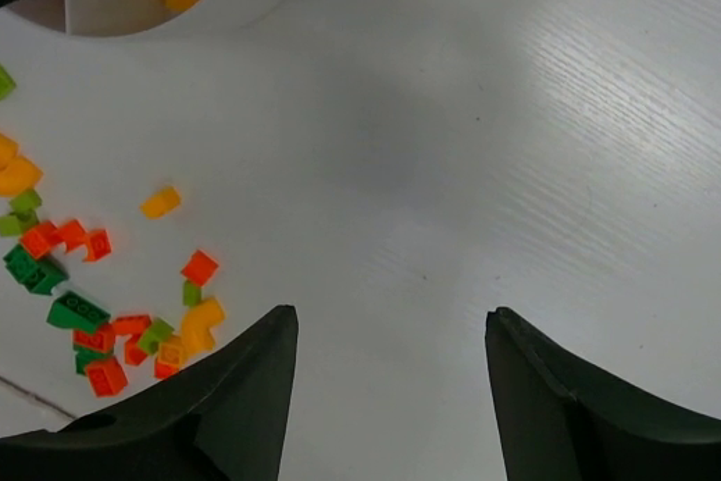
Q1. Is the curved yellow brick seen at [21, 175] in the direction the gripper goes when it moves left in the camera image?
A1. yes

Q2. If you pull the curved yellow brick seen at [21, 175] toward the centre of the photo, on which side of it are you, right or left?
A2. right

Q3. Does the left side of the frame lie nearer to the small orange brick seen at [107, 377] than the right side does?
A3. yes

